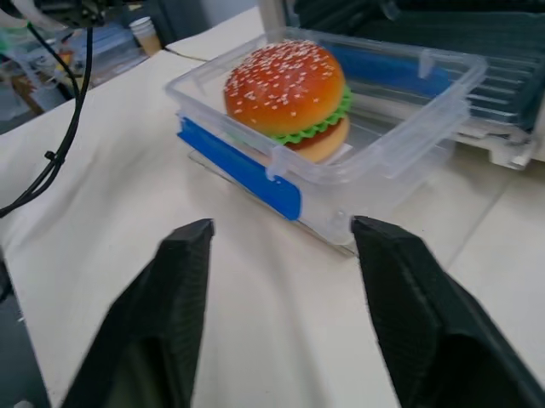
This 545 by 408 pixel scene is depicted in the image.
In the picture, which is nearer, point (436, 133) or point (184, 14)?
point (436, 133)

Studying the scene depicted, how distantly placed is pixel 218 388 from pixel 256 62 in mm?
224

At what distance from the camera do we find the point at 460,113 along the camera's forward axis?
212 mm

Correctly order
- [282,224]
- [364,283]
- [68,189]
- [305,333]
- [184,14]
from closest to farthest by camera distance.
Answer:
[364,283] < [305,333] < [282,224] < [68,189] < [184,14]

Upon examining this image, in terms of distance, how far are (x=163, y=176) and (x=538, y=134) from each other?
32.1 cm

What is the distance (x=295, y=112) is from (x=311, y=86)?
2.2 cm

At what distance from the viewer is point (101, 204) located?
35.6 cm

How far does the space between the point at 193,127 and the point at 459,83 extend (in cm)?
18.8

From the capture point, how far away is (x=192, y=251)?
2.97 inches

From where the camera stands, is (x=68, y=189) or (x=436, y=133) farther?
(x=68, y=189)

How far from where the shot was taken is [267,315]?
210mm

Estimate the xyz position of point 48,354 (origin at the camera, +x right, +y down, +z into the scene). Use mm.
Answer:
(-153, 107, 235)

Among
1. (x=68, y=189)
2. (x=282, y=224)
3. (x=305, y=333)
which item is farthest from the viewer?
(x=68, y=189)

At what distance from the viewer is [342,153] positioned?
0.865 ft

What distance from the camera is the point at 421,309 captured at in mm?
61

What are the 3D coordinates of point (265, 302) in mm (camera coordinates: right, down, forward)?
(-1, 65, 218)

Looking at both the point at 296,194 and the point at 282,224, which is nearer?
the point at 296,194

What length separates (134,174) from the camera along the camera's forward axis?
382mm

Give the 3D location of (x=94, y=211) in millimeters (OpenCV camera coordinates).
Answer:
(-179, 9, 350)

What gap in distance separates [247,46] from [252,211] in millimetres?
154

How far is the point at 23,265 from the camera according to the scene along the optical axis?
0.314m

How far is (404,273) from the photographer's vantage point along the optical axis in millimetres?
66
